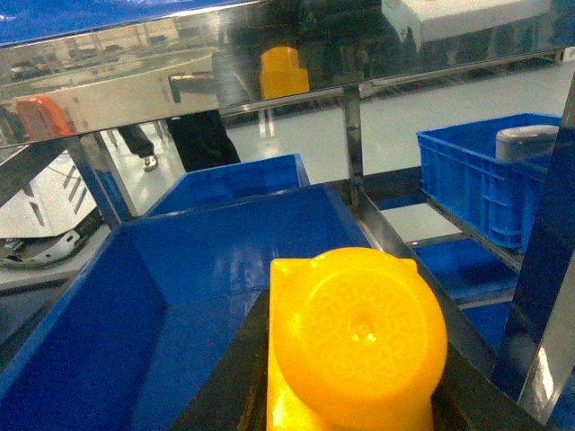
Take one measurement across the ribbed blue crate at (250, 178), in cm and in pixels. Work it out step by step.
Physical span ≈ 32.6 cm
Edge pixels: (164, 195), (304, 169)
Apparent span = √((304 − 164)² + (195 − 169)²) = 142 px
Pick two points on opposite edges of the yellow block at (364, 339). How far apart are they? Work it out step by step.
Physical span ≈ 3.1 cm
Edge pixels: (269, 339), (446, 339)
Apparent span = 446 − 269 = 177 px
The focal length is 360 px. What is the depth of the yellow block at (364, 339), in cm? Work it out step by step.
Distance = focal length × physical span ÷ apparent span = 360 × 3.1 ÷ 177 = 6.3 cm
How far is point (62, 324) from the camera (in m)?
0.380
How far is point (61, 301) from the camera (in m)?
0.405
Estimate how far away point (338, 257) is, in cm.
7.1
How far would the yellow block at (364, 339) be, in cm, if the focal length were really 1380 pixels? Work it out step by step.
Distance = focal length × physical span ÷ apparent span = 1380 × 3.1 ÷ 177 = 24.2 cm
